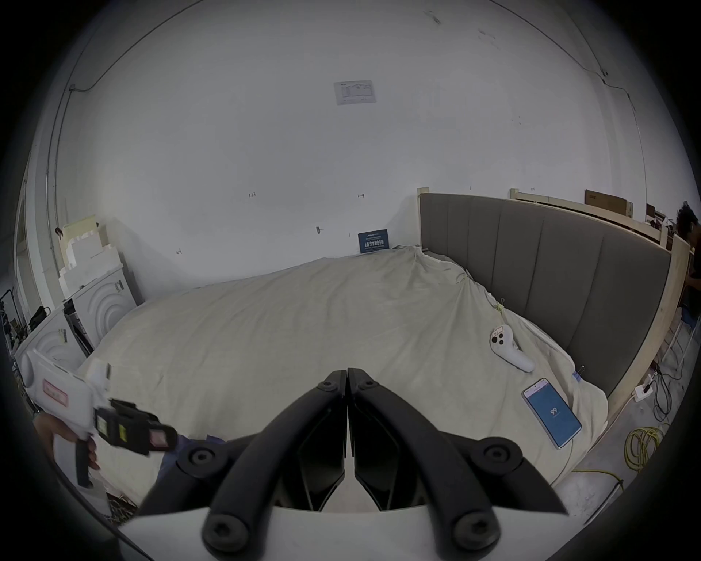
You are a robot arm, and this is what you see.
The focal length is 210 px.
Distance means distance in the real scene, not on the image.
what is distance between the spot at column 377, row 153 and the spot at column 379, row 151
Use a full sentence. The direct distance between the spot at column 377, row 153 and the spot at column 379, row 151 works out to 17mm.
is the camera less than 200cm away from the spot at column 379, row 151 Yes.
